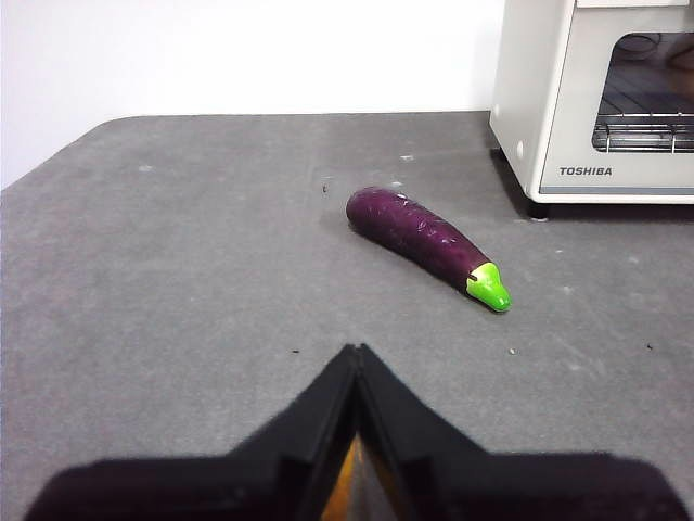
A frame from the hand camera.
<question>Is the eggplant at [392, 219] less than 10 cm from where the fingers end?</question>
<answer>No.</answer>
